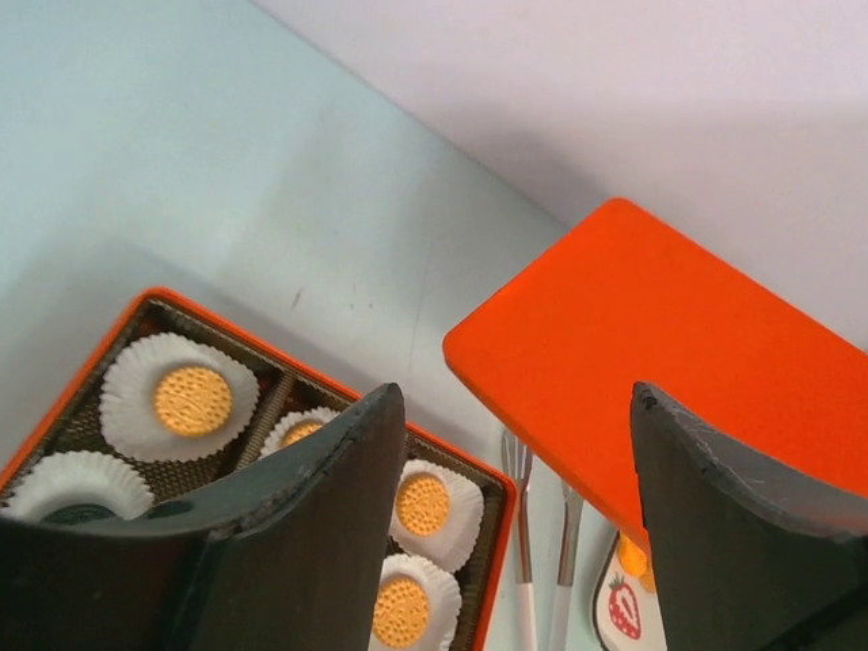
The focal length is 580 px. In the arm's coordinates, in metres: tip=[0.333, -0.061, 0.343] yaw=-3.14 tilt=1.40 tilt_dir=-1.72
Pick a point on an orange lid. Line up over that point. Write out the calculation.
Orange lid: pixel (628, 308)
Where the gripper would land: (183, 531)
Gap right in the image ≈ 0.201 m
Gap up in the image ≈ 0.145 m
Image right, in the arm's axes = (cos(yaw), sin(yaw)) = (cos(-3.14), sin(-3.14)) = (-1.000, -0.002)
Image up, in the arm's axes = (-sin(yaw), cos(yaw)) = (0.002, -1.000)
Move = gap right × image right + gap up × image up = 0.201 × (-1.000, -0.002) + 0.145 × (0.002, -1.000) = (-0.201, -0.145) m
New position = tip + move = (0.333, -0.061) + (-0.201, -0.145) = (0.132, -0.206) m
Distance to move = √((-0.201)² + (-0.145)²) = 0.248 m
Lined up before the move (within 0.02 m)? 0.248 ≥ 0.02, so no
